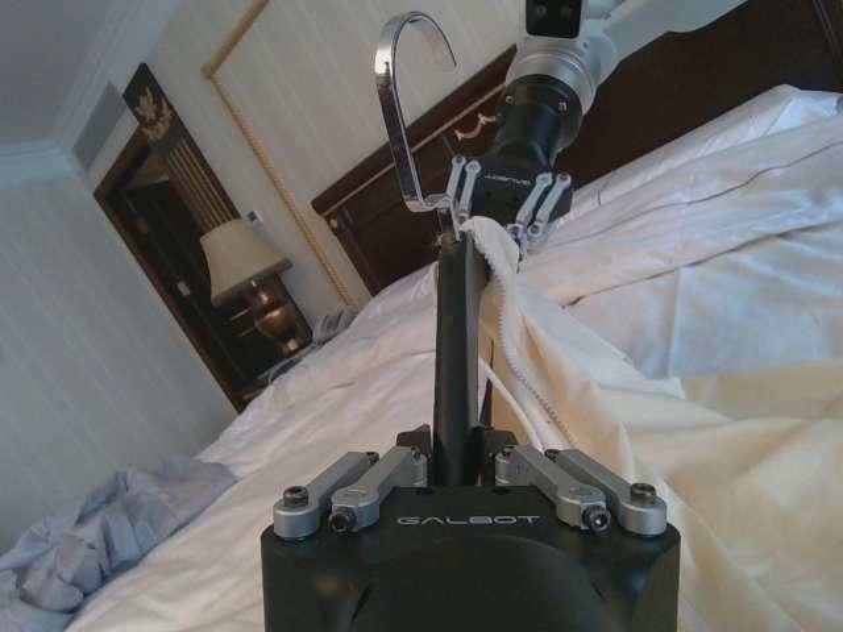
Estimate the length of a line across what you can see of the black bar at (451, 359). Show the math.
Real size ≈ 1.8 cm
Edges: (437, 359), (477, 360)
Size in the image = √((477 - 437)² + (360 - 359)²) = 40 px
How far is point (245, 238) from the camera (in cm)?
250.0
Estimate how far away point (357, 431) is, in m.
0.820
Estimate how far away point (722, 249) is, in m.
0.671
